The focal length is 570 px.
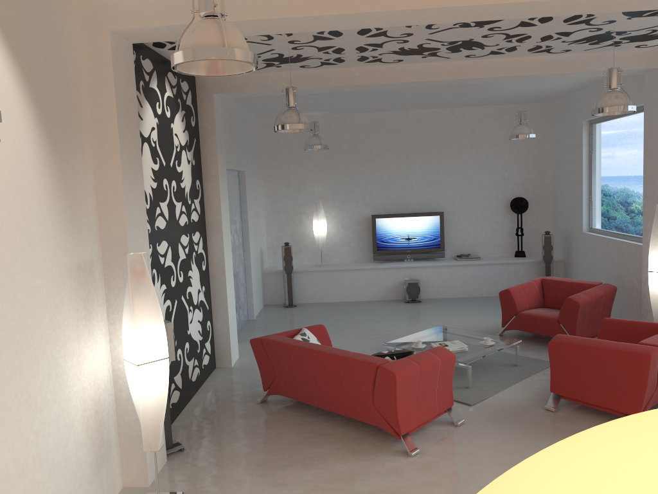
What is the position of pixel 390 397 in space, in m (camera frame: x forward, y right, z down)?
(4.52, 0.49, 1.20)

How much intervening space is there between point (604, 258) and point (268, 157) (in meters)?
6.14

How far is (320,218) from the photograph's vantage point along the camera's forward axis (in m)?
10.7

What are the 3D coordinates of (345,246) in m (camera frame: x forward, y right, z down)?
(11.12, 0.32, -0.02)

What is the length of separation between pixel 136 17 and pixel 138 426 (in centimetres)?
291

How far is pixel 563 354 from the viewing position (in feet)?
17.0

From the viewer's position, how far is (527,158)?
1075 cm

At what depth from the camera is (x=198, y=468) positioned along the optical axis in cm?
450

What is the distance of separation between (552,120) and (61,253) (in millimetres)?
9454

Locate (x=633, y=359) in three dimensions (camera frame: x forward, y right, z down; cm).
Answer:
(466, 249, 92)

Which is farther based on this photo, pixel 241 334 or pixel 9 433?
pixel 241 334

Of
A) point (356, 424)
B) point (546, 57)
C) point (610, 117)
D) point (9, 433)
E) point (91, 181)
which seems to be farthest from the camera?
point (610, 117)

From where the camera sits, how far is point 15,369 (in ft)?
9.93

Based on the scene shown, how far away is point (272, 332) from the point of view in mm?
8603

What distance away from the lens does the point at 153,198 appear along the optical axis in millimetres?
5145

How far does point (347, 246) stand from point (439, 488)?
288 inches

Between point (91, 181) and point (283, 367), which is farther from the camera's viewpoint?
point (283, 367)

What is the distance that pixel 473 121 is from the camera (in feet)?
35.2

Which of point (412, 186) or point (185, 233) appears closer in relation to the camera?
point (185, 233)

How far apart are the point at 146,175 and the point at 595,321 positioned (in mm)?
5591

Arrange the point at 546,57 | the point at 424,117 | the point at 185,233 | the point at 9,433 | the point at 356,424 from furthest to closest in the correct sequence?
the point at 424,117 > the point at 546,57 > the point at 185,233 > the point at 356,424 > the point at 9,433

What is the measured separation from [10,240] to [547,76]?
5906 mm

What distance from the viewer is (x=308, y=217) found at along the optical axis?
11095mm
